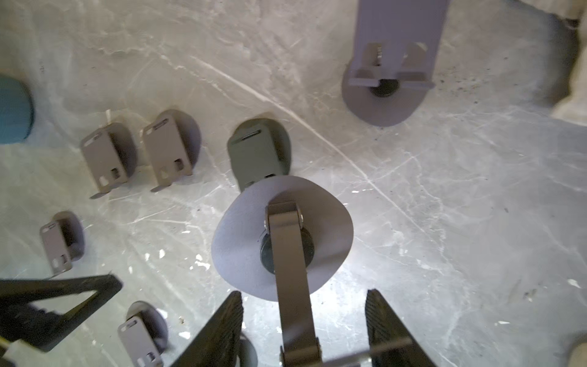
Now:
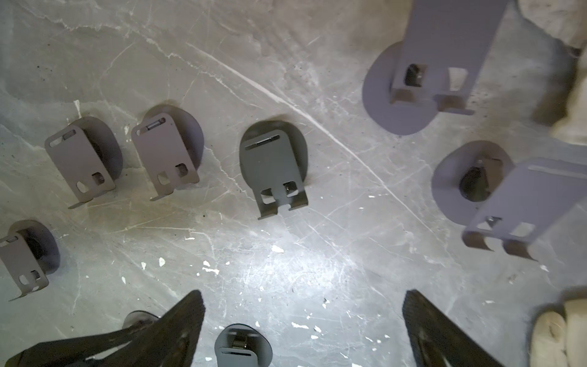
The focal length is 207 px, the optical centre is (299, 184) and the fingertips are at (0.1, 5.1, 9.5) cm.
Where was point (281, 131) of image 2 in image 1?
[262, 126]
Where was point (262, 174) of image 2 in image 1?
[246, 167]
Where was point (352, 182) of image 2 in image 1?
[335, 176]
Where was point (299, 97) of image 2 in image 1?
[282, 95]
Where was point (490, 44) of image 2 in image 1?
[446, 14]
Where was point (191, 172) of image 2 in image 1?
[186, 167]
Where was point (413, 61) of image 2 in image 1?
[368, 41]
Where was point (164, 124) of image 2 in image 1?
[167, 124]
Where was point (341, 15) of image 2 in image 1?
[320, 18]
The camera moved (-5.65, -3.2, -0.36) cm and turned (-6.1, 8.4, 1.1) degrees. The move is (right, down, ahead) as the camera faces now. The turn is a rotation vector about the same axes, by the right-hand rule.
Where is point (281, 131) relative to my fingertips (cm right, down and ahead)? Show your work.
Same point in image 1: (262, 126)
Lens distortion: small
With the camera's turn undone = (262, 126) rotated by (6.1, -8.4, -1.1) degrees = (226, 100)
Shift in x = 226 - 281 = -55 px
Pixels from centre = 226 - 299 = -73 px
Depth = (focal length * move right - pixels from centre * move ahead) / shift = (207 * (-5.65) - (-73) * (-0.36)) / (-55) = (-1169.55 - 26.28) / (-55) = -1195.83 / (-55) = 21.7 cm
Right of the camera: about -1.9 cm
Down from the camera: about -5.2 cm
From the fingertips = (right, down, depth) - fingertips = (-1.9, -5.2, 21.7) - (0.1, 5.1, 9.5) = (-2.0, -10.3, 12.2) cm
Is that point where the fingertips would close? no
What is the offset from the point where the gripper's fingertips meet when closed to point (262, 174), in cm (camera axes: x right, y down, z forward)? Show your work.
Same point in image 1: (246, 167)
Lens distortion: small
With the camera's turn undone = (246, 167) rotated by (6.1, -8.4, -1.1) degrees = (210, 144)
Shift in x = 210 - 262 = -52 px
Pixels from centre = 210 - 299 = -89 px
Depth = (focal length * move right - pixels from centre * move ahead) / shift = (207 * (-5.65) - (-89) * (-0.36)) / (-52) = (-1169.55 - 32.04) / (-52) = -1201.59 / (-52) = 23.1 cm
Right of the camera = (x - centre x) * depth / focal length = (262 - 299) * 23.1 / 207 = -4.1 cm
Down from the camera = (y - centre y) * depth / focal length = (174 - 184) * 23.1 / 207 = -1.1 cm
From the fingertips = (right, down, depth) - fingertips = (-4.1, -1.1, 23.1) - (0.1, 5.1, 9.5) = (-4.2, -6.2, 13.6) cm
Is that point where the fingertips would close? no
